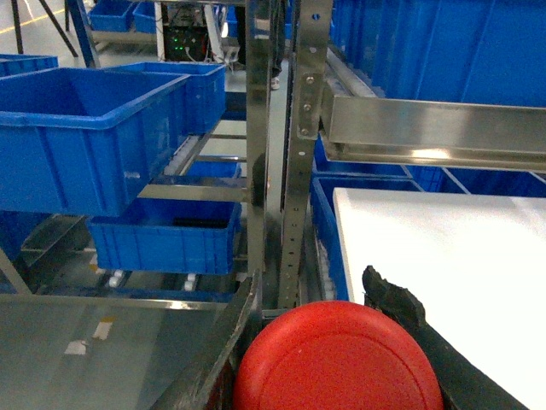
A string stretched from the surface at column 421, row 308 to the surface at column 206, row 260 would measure 97 cm.
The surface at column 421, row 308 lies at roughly 8 cm from the camera.
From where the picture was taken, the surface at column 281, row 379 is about 6 cm away.
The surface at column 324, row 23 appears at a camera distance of 54 cm.
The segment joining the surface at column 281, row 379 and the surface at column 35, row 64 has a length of 135 cm.
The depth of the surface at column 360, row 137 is 51 cm.
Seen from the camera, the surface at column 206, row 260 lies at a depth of 101 cm.
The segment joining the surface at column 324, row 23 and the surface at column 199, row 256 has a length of 70 cm.
